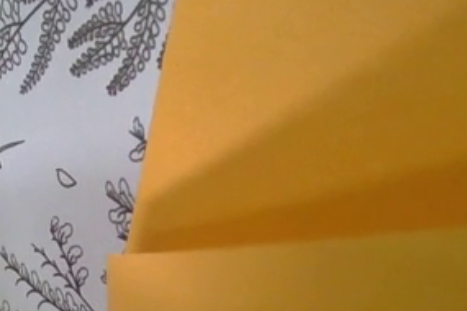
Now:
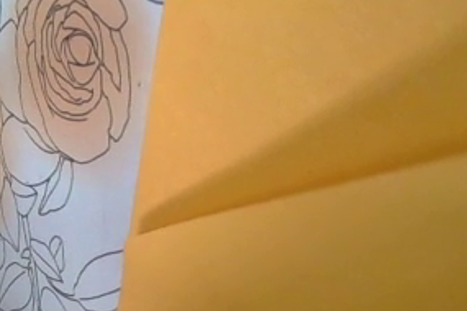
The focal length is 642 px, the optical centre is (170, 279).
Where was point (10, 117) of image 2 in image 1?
out of view
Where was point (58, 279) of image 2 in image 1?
out of view
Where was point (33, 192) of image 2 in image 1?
out of view
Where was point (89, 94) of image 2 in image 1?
out of view
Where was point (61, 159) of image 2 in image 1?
out of view
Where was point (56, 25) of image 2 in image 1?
out of view
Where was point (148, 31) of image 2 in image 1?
out of view
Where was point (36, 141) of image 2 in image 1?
out of view
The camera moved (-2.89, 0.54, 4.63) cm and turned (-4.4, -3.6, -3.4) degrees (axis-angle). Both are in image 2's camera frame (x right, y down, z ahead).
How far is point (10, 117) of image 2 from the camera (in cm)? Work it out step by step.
In image 1: out of view, so can't triangulate
Depth by eye ≈ 10.0 cm
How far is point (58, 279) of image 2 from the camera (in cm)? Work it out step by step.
In image 1: out of view, so can't triangulate
Depth by eye ≈ 10.3 cm
